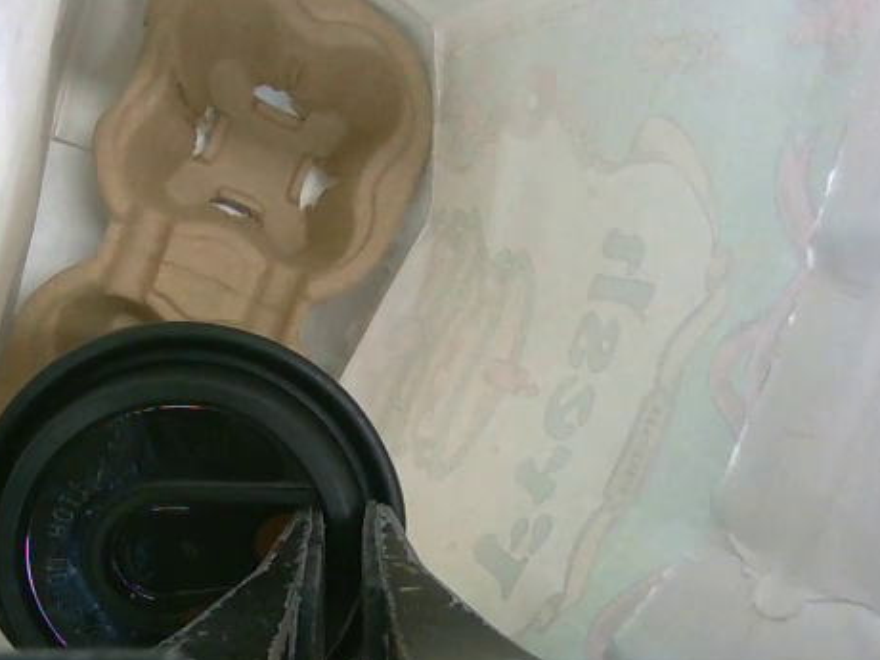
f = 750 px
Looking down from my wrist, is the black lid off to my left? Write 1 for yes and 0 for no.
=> 1
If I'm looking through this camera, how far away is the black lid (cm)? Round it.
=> 15 cm.
